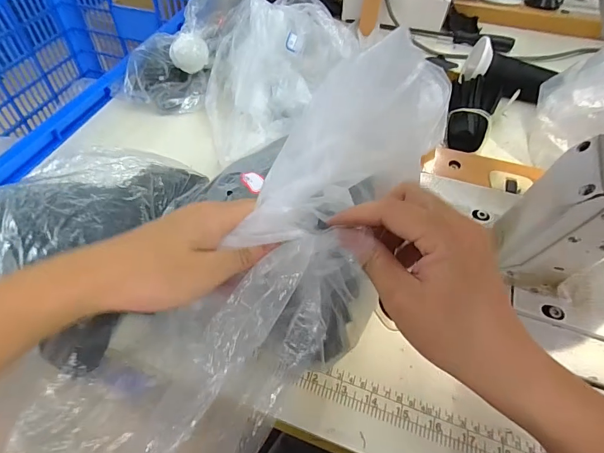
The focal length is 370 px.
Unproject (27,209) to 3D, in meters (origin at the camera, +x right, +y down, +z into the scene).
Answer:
(-0.207, -0.013, 0.266)

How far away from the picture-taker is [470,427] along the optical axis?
1.043 ft

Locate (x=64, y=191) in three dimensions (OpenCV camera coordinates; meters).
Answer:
(-0.190, -0.028, 0.284)

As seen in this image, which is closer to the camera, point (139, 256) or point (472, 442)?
point (139, 256)

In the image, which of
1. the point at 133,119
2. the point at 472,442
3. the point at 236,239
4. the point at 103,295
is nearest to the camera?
the point at 103,295

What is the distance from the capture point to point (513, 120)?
1.785 feet

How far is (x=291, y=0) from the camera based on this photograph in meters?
0.507

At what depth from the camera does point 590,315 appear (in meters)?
0.361

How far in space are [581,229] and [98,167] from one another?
15.08 inches

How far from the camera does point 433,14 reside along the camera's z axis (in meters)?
0.647

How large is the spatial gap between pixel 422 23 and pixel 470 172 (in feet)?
1.148

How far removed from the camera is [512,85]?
52.3cm

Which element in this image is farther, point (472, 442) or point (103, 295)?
point (472, 442)

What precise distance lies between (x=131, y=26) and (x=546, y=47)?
0.876m

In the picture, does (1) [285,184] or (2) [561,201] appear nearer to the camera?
(1) [285,184]

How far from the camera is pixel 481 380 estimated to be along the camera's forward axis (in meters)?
0.196

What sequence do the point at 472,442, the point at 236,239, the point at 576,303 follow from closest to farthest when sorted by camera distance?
the point at 236,239 < the point at 472,442 < the point at 576,303

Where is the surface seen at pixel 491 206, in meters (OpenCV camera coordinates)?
(0.200, -0.022, 0.416)

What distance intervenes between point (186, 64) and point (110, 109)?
0.443 feet

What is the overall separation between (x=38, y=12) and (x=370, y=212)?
3.316 feet

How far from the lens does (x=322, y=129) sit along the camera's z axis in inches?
9.31

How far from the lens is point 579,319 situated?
35.9cm

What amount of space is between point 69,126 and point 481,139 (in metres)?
0.551
